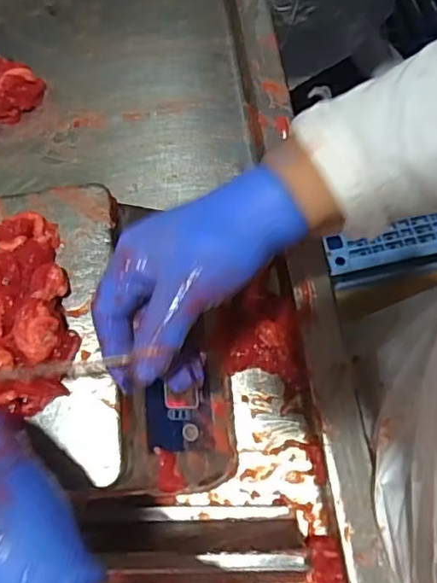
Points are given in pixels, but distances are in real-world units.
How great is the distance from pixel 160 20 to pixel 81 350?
1.399ft

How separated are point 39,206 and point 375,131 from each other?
259 mm

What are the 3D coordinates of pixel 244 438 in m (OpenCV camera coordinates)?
(0.021, 0.125, 0.500)

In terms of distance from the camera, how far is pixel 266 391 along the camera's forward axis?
511 millimetres

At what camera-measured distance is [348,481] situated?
1.476 ft

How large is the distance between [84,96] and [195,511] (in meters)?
0.435

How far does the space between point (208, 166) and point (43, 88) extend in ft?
0.701

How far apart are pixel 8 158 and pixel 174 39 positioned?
0.230 m

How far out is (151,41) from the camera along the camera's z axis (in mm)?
623

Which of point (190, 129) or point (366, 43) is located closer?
point (190, 129)

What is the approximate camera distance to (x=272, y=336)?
0.511m

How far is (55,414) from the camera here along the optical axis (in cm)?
38.8

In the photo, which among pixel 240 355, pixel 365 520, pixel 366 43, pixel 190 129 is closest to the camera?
pixel 365 520

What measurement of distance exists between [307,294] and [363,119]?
0.194 m

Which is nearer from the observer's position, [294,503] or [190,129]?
[294,503]

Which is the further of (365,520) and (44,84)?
(44,84)

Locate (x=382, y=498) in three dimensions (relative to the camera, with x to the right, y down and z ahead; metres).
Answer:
(0.112, 0.142, 0.412)

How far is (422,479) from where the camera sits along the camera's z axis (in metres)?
0.349

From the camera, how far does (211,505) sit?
479mm

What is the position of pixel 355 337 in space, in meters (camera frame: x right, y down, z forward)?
(0.144, 0.047, 0.615)

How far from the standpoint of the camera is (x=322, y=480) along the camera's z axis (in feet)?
1.534

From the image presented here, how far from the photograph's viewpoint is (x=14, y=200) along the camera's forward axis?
434 mm

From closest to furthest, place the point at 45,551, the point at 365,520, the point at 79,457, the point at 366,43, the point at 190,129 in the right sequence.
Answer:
the point at 45,551
the point at 79,457
the point at 365,520
the point at 190,129
the point at 366,43
